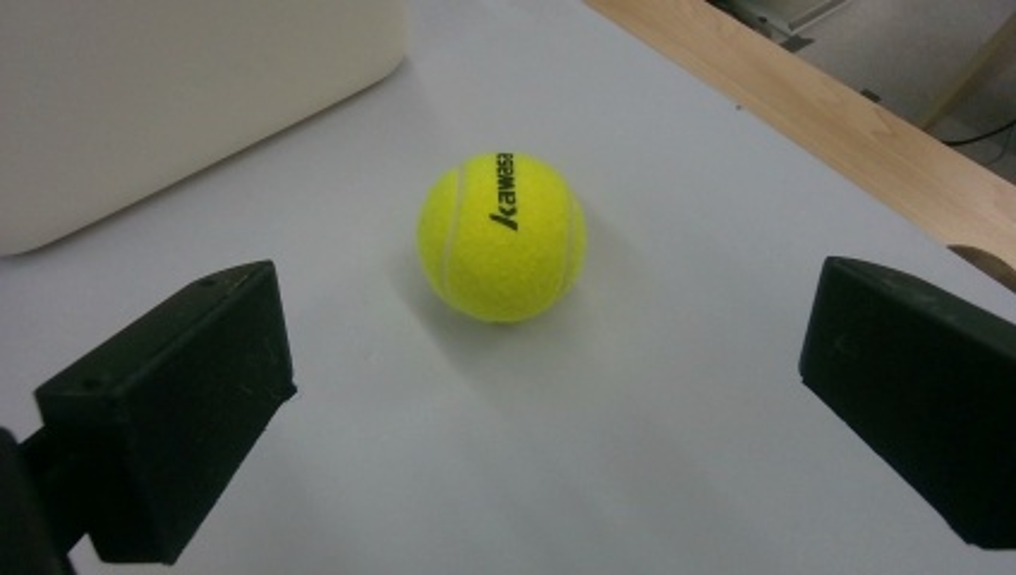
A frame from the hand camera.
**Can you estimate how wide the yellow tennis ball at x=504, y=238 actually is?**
Around 2.4 in

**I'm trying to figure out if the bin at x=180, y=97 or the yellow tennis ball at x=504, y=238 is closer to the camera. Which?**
The yellow tennis ball

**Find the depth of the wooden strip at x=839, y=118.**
Around 13.1 in

